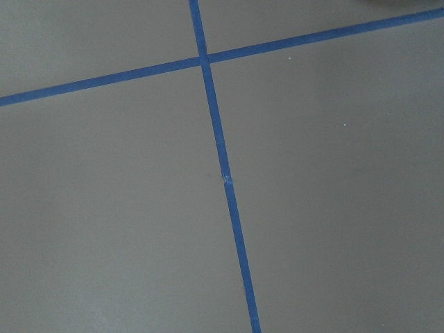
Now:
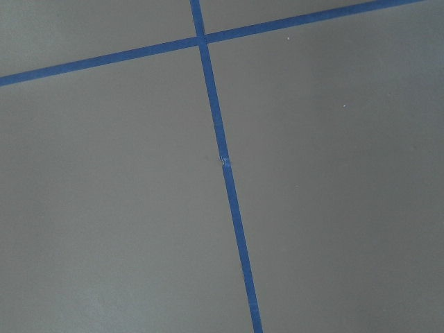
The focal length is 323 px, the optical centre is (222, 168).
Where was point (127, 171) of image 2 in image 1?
[131, 188]
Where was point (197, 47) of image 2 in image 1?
[199, 67]
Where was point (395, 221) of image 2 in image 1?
[394, 238]
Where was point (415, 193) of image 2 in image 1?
[414, 210]
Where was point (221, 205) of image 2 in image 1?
[223, 221]
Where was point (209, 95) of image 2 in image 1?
[212, 114]
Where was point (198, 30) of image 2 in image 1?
[200, 50]
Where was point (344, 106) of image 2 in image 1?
[344, 125]
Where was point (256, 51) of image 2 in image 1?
[257, 71]
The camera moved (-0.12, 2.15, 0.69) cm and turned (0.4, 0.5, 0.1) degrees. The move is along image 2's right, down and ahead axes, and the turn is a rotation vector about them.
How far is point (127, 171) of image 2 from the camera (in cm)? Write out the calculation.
Same point in image 1: (131, 188)
Lens distortion: small
Corrected for the turn = (131, 188) rotated by (-0.4, -0.5, -0.1) degrees = (128, 190)
Disparity in y = 190 - 171 = 19 px
Pixels from centre = 190 - 168 = 22 px
Depth = (focal length * move down - pixels from centre * move ahead) / disparity = (323 * 2.15 - 22 * 0.69) / 19 = (694.45 - 15.18) / 19 = 679.27 / 19 = 35.8 cm
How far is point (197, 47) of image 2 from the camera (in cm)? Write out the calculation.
Same point in image 1: (199, 67)
Lens distortion: small
Corrected for the turn = (199, 67) rotated by (-0.4, -0.5, -0.1) degrees = (196, 69)
Disparity in y = 69 - 47 = 22 px
Pixels from centre = 69 - 168 = -99 px
Depth = (focal length * move down - pixels from centre * move ahead) / disparity = (323 * 2.15 - (-99) * 0.69) / 22 = (694.45 - (-68.31)) / 22 = 762.76 / 22 = 34.7 cm
